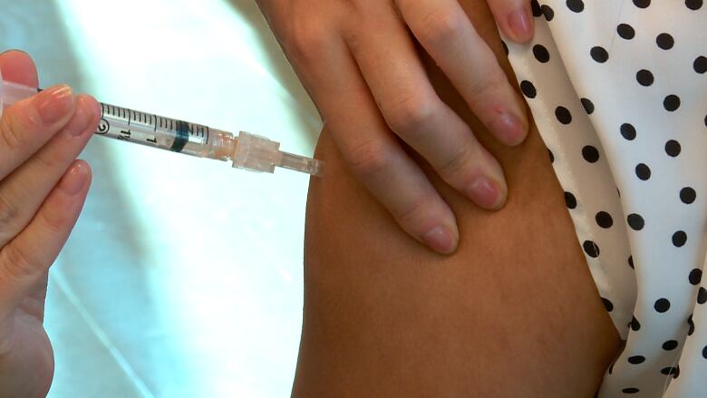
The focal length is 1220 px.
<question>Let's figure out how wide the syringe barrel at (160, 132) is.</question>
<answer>1.1 cm.</answer>
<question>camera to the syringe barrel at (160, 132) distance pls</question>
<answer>41.6 cm.</answer>
